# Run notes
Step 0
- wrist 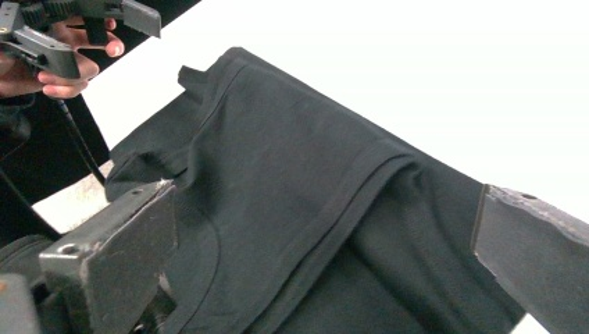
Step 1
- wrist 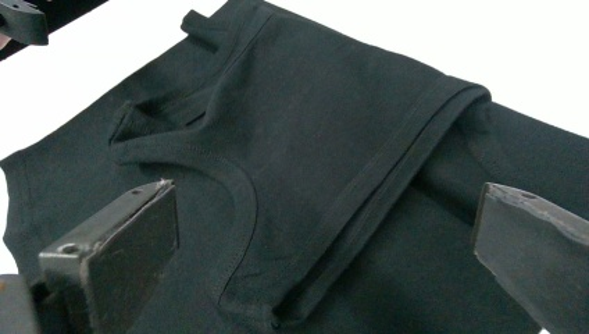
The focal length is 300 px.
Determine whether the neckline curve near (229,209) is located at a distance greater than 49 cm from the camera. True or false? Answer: false
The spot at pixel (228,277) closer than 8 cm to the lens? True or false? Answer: false
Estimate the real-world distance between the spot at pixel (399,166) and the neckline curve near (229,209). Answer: ~11.2 cm
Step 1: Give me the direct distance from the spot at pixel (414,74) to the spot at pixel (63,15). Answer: approx 51.8 cm
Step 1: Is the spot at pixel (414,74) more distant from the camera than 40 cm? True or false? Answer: false
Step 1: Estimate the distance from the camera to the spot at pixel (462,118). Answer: 18.3 cm.
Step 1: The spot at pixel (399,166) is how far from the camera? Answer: Estimated at 18.6 cm.
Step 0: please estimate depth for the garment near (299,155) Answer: The camera is 23.4 cm from the garment near (299,155).
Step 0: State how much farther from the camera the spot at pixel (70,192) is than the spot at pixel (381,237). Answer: Something like 122.7 cm.
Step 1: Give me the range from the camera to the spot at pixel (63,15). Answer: It's 44.8 cm away.
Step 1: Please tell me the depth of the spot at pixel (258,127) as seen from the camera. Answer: Its depth is about 23.4 cm.
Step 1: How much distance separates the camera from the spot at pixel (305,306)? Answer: It's about 15.7 cm away.
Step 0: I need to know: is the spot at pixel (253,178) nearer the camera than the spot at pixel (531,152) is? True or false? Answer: false
